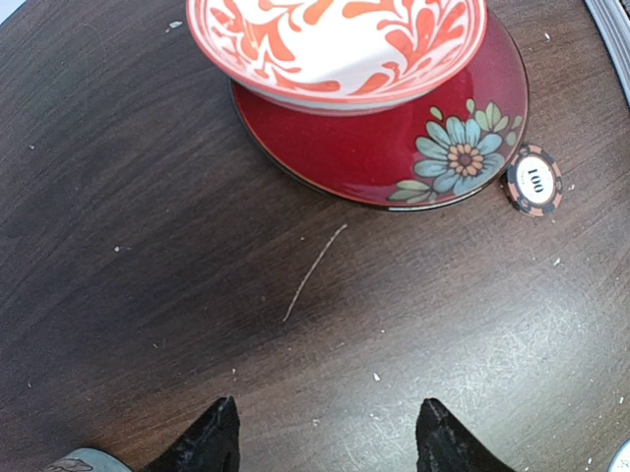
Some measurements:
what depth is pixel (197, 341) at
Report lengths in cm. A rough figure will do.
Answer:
16 centimeters, roughly.
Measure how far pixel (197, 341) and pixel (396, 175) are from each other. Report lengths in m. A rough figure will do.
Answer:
approx 0.13 meters
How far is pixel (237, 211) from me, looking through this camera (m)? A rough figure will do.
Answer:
Approximately 0.16 meters.
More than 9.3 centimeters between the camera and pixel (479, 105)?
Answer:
Yes.
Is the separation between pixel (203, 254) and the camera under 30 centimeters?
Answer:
Yes.
